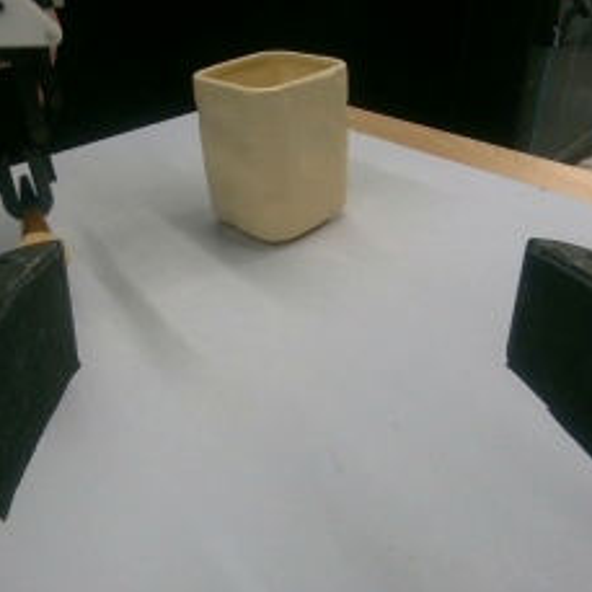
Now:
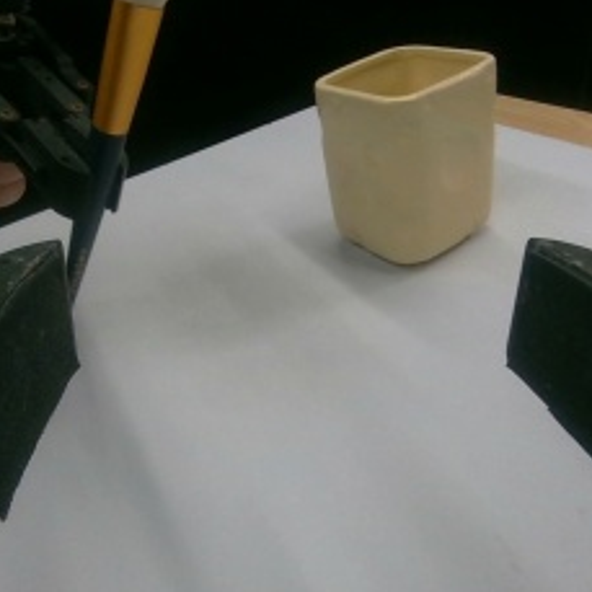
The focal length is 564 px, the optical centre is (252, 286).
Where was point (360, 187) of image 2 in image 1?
[232, 170]
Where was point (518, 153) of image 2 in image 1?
[376, 157]
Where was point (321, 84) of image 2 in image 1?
[199, 75]
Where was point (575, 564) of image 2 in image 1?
[386, 465]
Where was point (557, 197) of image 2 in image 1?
[403, 193]
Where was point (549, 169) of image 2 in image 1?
[400, 170]
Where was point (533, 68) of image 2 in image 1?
[408, 99]
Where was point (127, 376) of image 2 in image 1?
hidden
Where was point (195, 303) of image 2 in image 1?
[76, 274]
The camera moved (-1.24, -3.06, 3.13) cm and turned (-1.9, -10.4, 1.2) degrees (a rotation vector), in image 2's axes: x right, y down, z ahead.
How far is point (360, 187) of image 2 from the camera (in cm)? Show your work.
Same point in image 1: (232, 170)
Lens distortion: small
Corrected for the turn = (232, 170) rotated by (1.9, 10.4, -1.2) degrees = (333, 148)
Shift in y = 148 - 187 = -39 px
Pixels from centre = 148 - 286 = -138 px
Depth = (focal length × move down - pixels from centre × move ahead) / shift = (564 × (-3.06) - (-138) × 3.13) / (-39) = (-1725.84 - (-431.94)) / (-39) = -1293.9 / (-39) = 33.2 cm
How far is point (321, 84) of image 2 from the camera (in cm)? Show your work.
Same point in image 1: (199, 75)
Lens distortion: small
Corrected for the turn = (199, 75) rotated by (1.9, 10.4, -1.2) degrees = (297, 54)
Shift in y = 54 - 84 = -30 px
Pixels from centre = 54 - 286 = -232 px
Depth = (focal length × move down - pixels from centre × move ahead) / shift = (564 × (-3.06) - (-232) × 3.13) / (-30) = (-1725.84 - (-726.16)) / (-30) = -999.68 / (-30) = 33.3 cm
